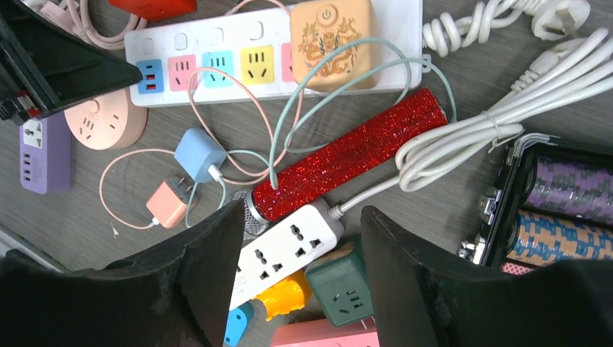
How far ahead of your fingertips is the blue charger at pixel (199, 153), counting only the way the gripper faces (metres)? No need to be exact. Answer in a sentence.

The approach-axis offset between the TCP and the blue charger at pixel (199, 153) is 0.14 metres.

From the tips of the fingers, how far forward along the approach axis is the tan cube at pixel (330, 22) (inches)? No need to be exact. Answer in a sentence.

Along the tool axis, the tan cube at pixel (330, 22) sits beyond the tool tip by 5 inches.

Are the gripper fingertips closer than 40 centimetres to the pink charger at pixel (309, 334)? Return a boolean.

true

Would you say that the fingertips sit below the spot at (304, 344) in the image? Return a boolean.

False.

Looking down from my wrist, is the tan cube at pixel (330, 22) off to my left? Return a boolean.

false

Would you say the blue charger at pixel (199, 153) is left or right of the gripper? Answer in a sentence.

To reach the blue charger at pixel (199, 153), the hand has to go left.

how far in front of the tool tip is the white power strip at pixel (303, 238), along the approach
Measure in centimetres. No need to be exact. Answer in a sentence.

The approach-axis offset between the TCP and the white power strip at pixel (303, 238) is 6 centimetres.

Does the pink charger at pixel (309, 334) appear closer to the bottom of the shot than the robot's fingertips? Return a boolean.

True.

